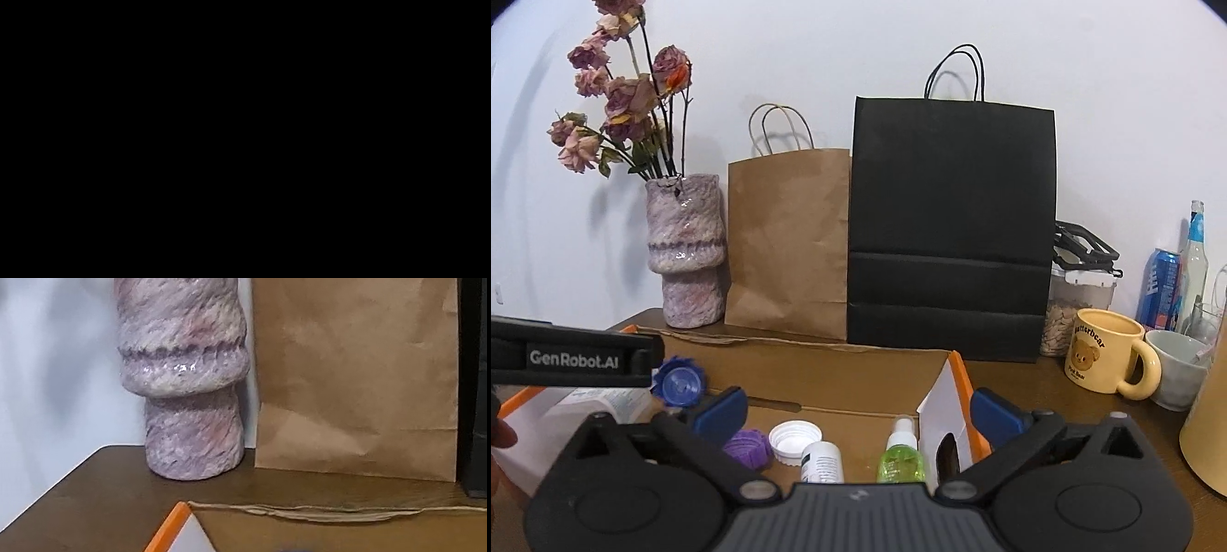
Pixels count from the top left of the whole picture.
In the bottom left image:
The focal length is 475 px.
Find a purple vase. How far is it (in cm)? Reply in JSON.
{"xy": [183, 362], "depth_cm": 42.3}
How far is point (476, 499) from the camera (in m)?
0.436
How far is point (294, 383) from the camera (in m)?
0.485
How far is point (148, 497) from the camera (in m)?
0.453
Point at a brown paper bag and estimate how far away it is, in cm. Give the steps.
Location: (355, 337)
Edge pixels: (253, 345), (457, 344)
Size in pixels = sqrt((457 - 253)^2 + (345 - 344)^2) = 204 px
Actual size: about 21.0 cm
Depth = focal length * actual size / size in pixels = 475 * 21.0 / 204 = 48.9 cm
